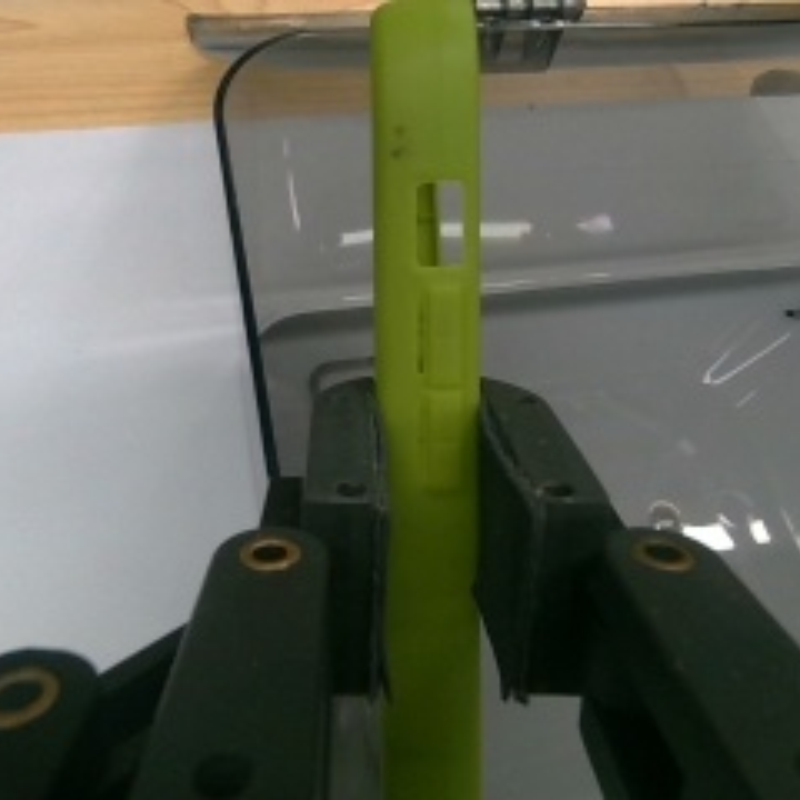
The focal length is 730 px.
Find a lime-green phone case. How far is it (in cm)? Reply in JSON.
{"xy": [431, 335], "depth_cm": 9.6}
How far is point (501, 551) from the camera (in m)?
0.087
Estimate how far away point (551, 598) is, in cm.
7.8
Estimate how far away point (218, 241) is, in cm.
23.5
